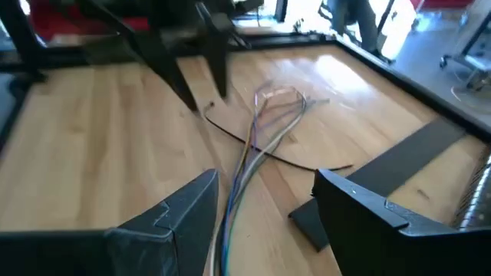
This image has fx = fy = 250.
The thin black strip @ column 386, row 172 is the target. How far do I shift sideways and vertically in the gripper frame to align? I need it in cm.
Right: 19.4 centimeters and down: 11.8 centimeters.
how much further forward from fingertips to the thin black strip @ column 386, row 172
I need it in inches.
Around 8.9 inches.
